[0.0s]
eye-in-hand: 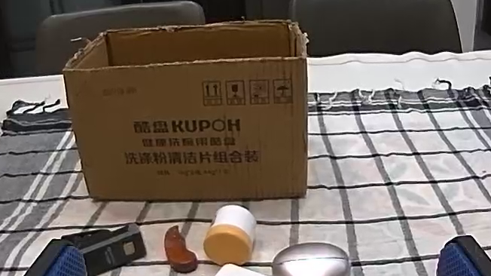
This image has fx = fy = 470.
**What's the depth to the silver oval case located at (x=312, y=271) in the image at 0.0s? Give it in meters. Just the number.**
0.341

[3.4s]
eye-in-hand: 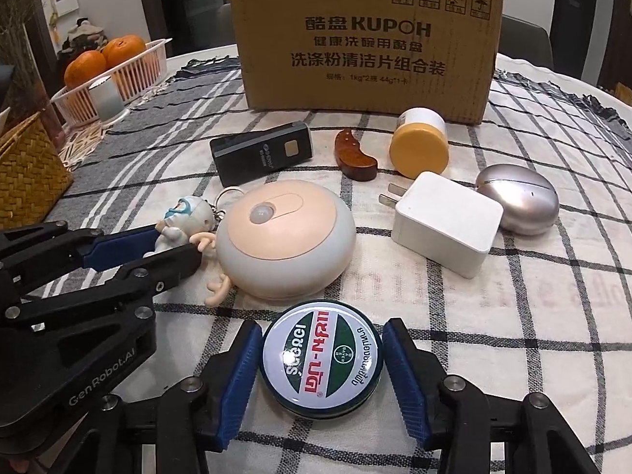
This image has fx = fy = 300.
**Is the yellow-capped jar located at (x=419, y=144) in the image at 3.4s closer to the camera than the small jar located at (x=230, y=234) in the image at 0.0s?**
yes

